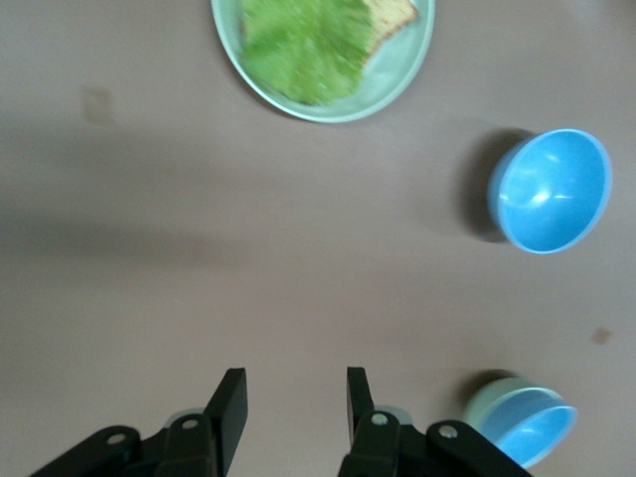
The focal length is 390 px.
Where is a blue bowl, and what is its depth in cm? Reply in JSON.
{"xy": [531, 429], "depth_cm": 48.2}
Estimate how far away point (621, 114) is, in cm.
45.8
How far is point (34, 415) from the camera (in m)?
0.415
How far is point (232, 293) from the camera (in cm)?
42.1
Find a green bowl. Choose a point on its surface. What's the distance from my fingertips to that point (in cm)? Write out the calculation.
Where the fingertips would meet: pixel (296, 388), depth ~ 16.4 cm
Green bowl: pixel (487, 401), depth ~ 48.5 cm
Ahead = object depth - fingertip depth = 48.5 - 16.4 = 32.1 cm
Right of the fingertips ~ 22.1 cm
Down from the fingertips ~ 14.0 cm
Total distance = sqrt(ahead**2 + right**2 + down**2) = sqrt(32.1**2 + 22.1**2 + 14.0**2) = 41.4 cm
